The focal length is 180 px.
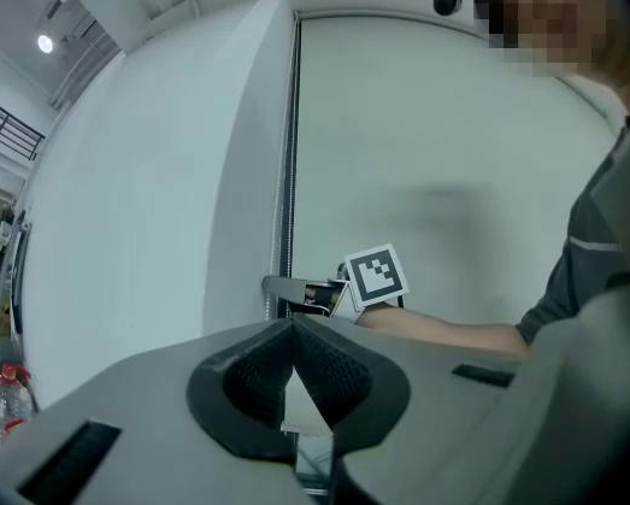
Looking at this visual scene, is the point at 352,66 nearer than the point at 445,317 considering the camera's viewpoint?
No

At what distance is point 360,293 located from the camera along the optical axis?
20.7 centimetres

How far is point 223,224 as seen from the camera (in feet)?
0.553

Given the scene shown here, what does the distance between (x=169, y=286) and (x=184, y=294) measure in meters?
0.021

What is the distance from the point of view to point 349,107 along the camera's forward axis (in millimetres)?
374

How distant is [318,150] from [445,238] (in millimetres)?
319

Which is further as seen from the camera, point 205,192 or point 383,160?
point 383,160

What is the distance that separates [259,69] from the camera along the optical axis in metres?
0.206

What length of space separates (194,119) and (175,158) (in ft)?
0.203

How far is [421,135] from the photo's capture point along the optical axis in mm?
347

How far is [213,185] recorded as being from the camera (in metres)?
0.151

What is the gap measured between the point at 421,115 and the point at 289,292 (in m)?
0.512

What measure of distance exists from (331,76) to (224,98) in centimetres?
43.3

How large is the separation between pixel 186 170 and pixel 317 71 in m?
0.557

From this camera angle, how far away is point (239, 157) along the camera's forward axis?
0.187m

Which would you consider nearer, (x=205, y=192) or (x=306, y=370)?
(x=306, y=370)

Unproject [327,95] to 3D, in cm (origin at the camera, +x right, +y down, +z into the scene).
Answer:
(4.5, -41.9, 38.6)

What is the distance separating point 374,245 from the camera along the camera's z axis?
32.9 cm

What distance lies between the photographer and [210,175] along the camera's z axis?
15.3 centimetres

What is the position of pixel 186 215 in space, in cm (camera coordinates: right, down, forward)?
(-12.5, -3.4, 14.8)

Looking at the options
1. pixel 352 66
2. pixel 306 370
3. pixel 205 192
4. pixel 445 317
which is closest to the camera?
pixel 306 370

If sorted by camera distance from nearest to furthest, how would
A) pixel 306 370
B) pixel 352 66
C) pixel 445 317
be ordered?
pixel 306 370, pixel 445 317, pixel 352 66

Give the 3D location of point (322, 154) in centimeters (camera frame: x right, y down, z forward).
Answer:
(2.0, -21.3, 36.3)
